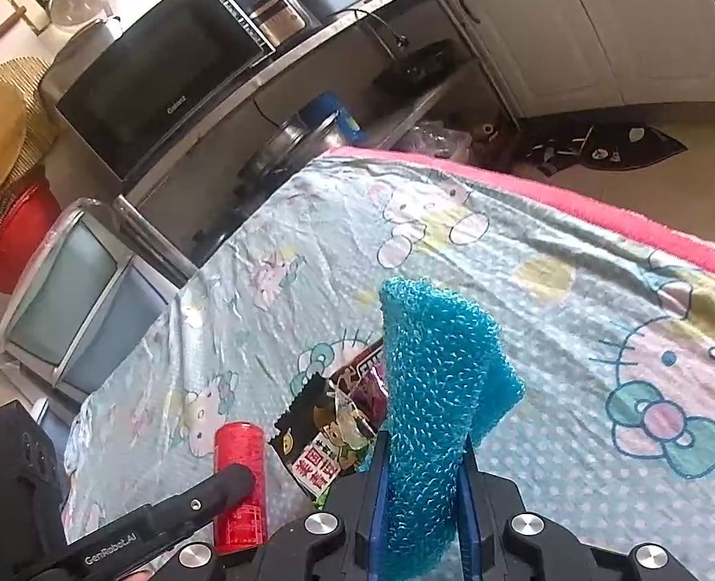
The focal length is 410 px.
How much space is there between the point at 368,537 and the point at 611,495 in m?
0.10

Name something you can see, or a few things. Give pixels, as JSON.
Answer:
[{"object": "blue mesh cloth", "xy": [437, 413]}]

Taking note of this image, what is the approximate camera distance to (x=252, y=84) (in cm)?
83.9

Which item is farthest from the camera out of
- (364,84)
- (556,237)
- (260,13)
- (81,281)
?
(364,84)

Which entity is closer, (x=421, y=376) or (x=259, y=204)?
(x=421, y=376)

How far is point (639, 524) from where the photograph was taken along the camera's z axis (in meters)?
0.10

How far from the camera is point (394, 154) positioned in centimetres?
47.9

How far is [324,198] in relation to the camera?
482mm

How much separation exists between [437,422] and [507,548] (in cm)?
3.6

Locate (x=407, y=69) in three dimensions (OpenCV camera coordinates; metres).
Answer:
(0.135, -0.733, 1.205)

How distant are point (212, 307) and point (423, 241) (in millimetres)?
334

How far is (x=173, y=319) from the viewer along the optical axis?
0.60m

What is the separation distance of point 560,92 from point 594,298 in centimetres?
137.6

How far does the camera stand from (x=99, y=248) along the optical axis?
0.77 m

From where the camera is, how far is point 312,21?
3.012ft

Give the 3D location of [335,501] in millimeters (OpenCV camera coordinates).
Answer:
(-6, 47, 85)

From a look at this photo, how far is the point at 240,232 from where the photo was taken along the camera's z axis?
67.8 centimetres

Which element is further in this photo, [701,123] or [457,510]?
[701,123]
